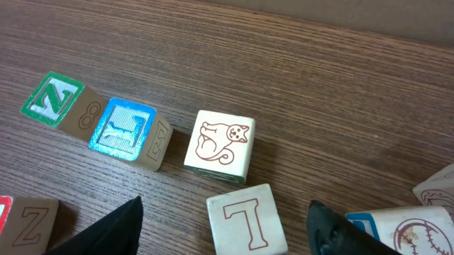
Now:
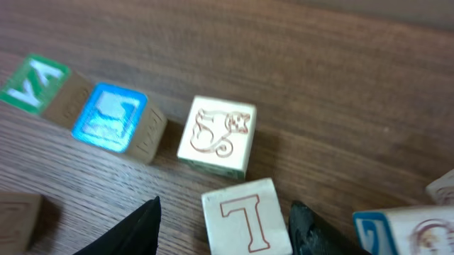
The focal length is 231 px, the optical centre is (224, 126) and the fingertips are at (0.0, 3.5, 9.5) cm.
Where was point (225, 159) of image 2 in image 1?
[227, 166]
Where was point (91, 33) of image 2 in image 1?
[100, 48]
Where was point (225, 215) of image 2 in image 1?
[228, 217]
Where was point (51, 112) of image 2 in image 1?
[67, 125]
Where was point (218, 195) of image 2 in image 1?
[221, 199]
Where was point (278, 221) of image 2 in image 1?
[275, 222]
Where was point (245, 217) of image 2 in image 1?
[246, 219]
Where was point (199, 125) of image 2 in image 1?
[203, 136]
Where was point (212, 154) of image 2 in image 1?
[215, 161]
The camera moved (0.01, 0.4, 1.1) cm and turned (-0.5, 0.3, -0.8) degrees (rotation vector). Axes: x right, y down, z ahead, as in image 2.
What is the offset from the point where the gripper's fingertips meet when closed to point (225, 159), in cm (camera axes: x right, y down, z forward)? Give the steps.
Same point in image 1: (227, 166)
Lens distortion: small
Corrected for the turn = (227, 166) rotated by (0.5, -0.3, 0.8) degrees = (225, 164)
Shift in y = 164 - 159 = 5 px, too small to triangulate
Estimated depth ≈ 9.9 cm
Right of the camera = (x - centre x) * depth / focal length = (225 - 224) * 9.9 / 231 = 0.0 cm
Down from the camera = (y - centre y) * depth / focal length = (159 - 126) * 9.9 / 231 = 1.4 cm
From the fingertips = (right, down, depth) - fingertips = (0.0, 1.4, 9.9) - (0.0, 3.5, 9.5) = (0.0, -2.1, 0.4) cm
Between the fingers? maybe
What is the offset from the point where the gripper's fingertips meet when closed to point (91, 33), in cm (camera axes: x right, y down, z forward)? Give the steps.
Same point in image 1: (100, 48)
Lens distortion: small
Corrected for the turn = (100, 48) rotated by (0.5, -0.3, 0.8) degrees = (99, 44)
Shift in y = 44 - 33 = 11 px
Pixels from centre = 44 - 126 = -82 px
Depth = (focal length * move down - pixels from centre * move ahead) / shift = (231 * 0.4 - (-82) * 1.1) / 11 = (92.4 - (-90.2)) / 11 = 182.6 / 11 = 16.6 cm
Right of the camera ≈ -9.7 cm
Down from the camera ≈ -6.8 cm
From the fingertips = (right, down, depth) - fingertips = (-9.7, -6.8, 16.6) - (0.0, 3.5, 9.5) = (-9.7, -10.3, 7.1) cm
Between the fingers? no
